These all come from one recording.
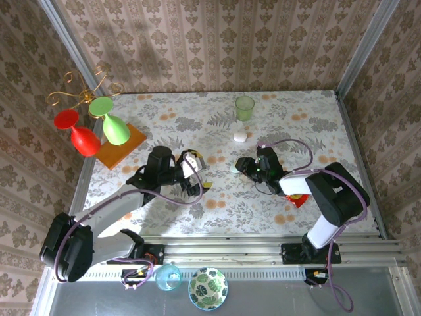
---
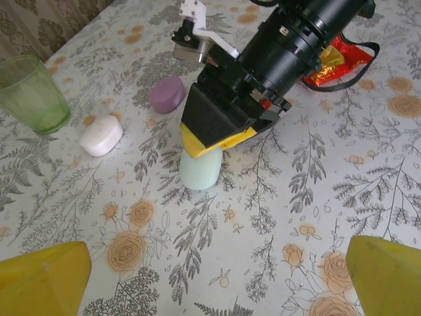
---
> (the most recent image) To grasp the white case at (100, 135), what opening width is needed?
5.7 cm
